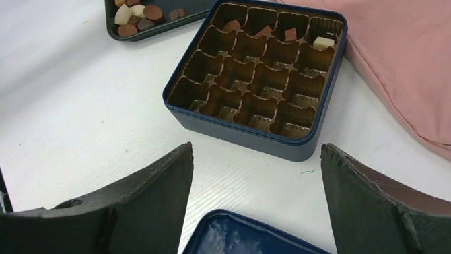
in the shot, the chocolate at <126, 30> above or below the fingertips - above
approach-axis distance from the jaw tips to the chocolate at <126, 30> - 31.2 centimeters
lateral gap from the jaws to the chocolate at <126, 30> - left: 20.8 centimeters
